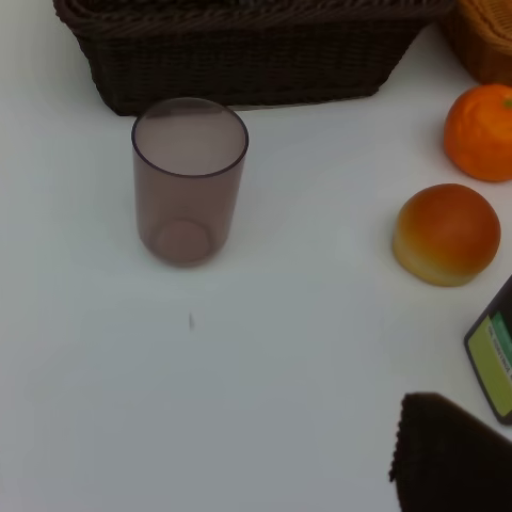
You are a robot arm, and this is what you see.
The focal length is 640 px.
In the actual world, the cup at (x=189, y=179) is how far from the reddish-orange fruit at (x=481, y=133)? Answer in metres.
0.247
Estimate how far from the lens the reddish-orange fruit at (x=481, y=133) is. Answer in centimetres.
47.0
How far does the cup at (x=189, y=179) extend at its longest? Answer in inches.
4.2
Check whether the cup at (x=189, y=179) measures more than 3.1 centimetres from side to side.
Yep
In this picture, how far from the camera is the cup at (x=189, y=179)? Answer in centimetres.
35.2
